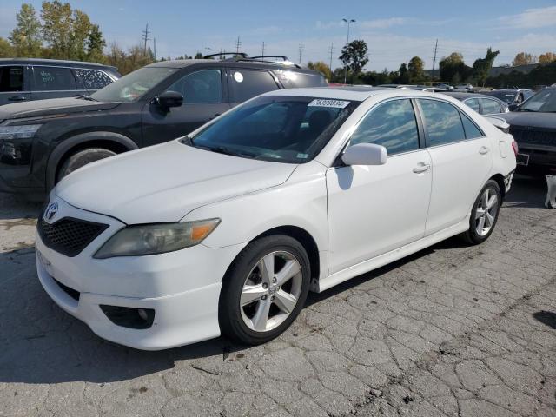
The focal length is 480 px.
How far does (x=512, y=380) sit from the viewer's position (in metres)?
2.81

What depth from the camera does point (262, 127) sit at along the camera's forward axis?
3891mm

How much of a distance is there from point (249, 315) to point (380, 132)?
1.79 m

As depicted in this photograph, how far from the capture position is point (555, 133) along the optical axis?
7.28m

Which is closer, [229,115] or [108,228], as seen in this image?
[108,228]

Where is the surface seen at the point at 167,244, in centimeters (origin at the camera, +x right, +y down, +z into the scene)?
(-60, 20, 259)

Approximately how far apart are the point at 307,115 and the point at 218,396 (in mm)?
2191

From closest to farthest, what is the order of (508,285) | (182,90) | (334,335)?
1. (334,335)
2. (508,285)
3. (182,90)

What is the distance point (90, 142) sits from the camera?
5.46m

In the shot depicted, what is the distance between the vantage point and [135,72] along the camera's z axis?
6.52m

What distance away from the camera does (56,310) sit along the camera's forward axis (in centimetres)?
336

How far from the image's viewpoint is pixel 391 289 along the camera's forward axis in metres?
3.96

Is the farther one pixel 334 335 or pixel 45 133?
pixel 45 133

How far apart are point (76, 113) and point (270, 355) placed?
3.79m

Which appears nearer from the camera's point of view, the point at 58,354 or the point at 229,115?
the point at 58,354

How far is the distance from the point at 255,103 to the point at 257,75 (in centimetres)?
258

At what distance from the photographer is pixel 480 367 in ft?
9.59

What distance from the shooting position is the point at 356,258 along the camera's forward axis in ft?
11.6

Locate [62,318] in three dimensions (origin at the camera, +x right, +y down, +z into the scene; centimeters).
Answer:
(-147, 75, 326)

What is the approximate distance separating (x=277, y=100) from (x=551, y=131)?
526 centimetres

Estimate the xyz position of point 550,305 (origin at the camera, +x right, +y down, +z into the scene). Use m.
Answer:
(2.17, 0.77, 3.81)

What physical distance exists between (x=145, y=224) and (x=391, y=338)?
70.3 inches

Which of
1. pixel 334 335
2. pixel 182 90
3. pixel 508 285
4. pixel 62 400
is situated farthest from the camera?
pixel 182 90
